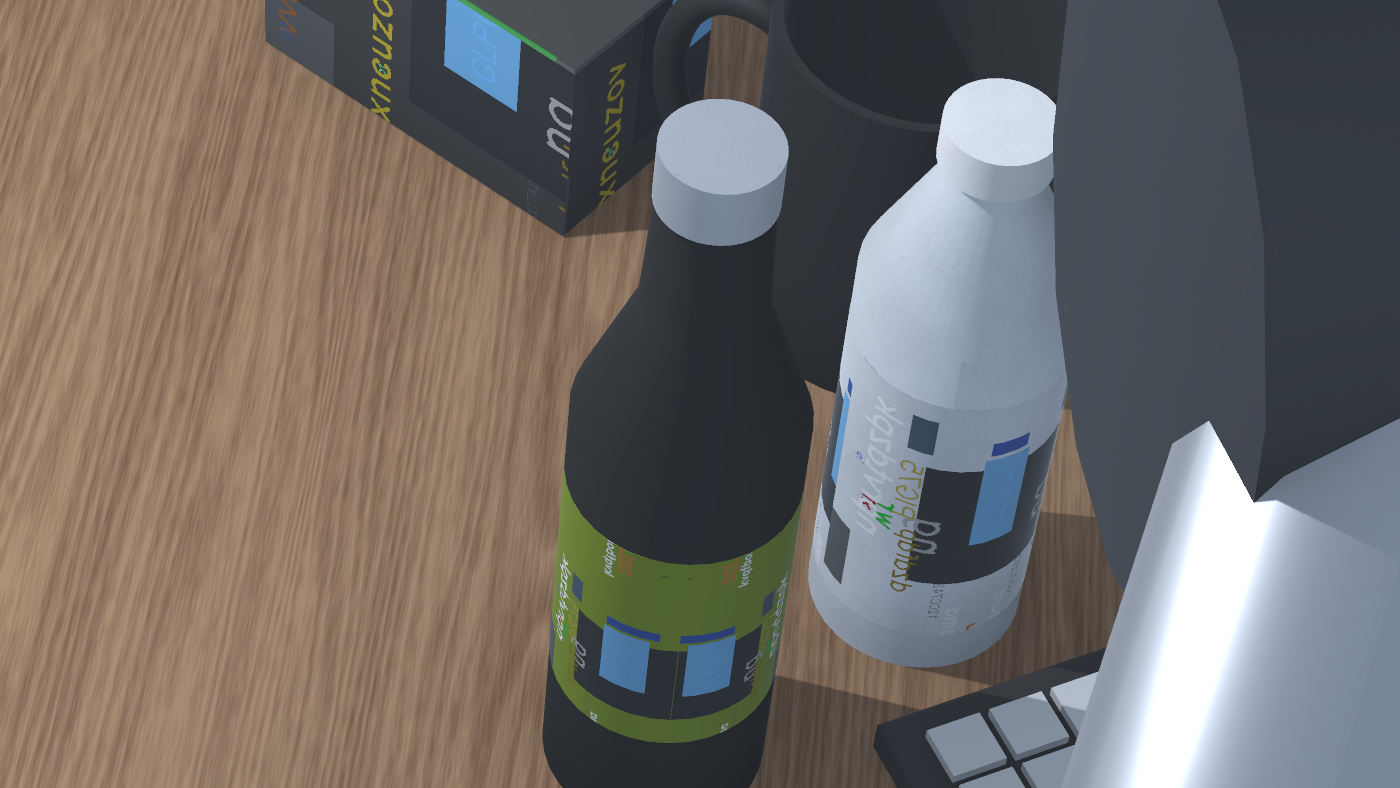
[request] What's the distance between point (566, 34) and the bottle at pixel (682, 483)?
[reply] Approximately 23.8cm.
[request] What's the camera depth reading for point (566, 34)?
[reply] Approximately 115.1cm.
[request] Tell me how far it is between point (893, 351) and point (660, 45).
[reply] Approximately 17.7cm.
[request] How far apart, point to point, are point (614, 23) and point (1312, 774)?
[reply] Approximately 71.6cm.
[request] How much distance separates the camera from point (660, 45)?
[reply] Approximately 115.2cm.
[request] Camera distance of point (966, 530)?
[reply] Approximately 105.5cm.
